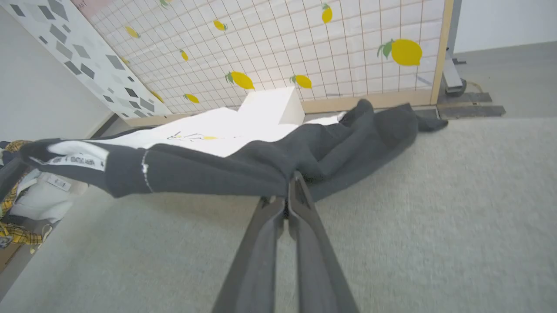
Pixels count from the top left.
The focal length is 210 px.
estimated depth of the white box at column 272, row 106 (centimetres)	80
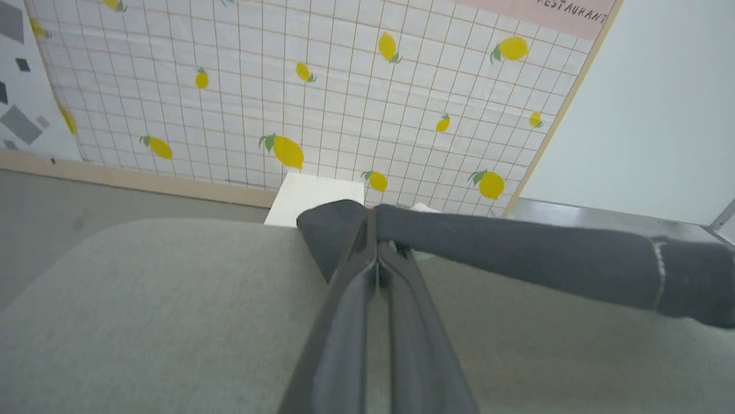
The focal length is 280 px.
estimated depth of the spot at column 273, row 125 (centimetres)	73
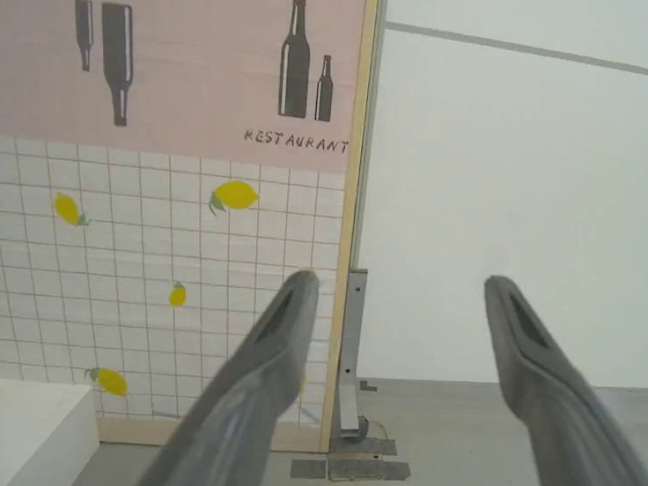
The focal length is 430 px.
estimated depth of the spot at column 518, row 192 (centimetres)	93
